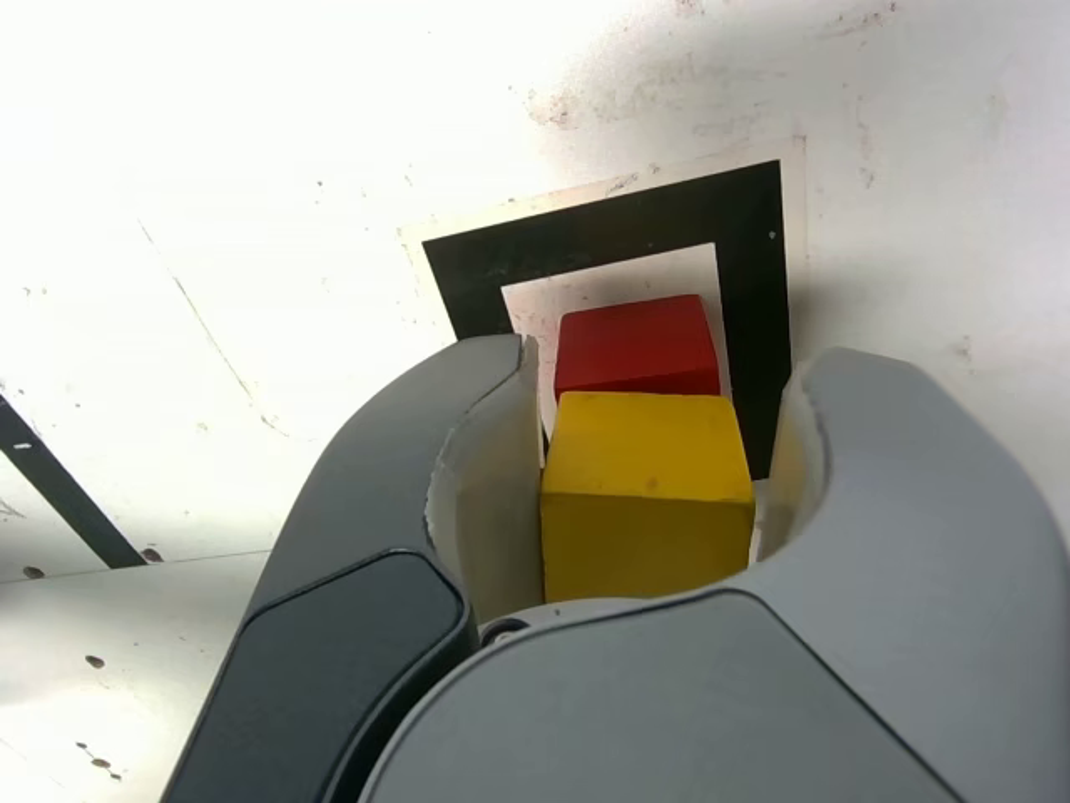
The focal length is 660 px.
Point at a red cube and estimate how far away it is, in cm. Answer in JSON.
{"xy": [636, 345], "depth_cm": 16.9}
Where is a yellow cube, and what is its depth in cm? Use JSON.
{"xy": [644, 496], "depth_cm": 12.0}
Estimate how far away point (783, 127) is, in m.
0.16
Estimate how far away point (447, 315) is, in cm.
19.8
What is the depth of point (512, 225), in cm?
18.0
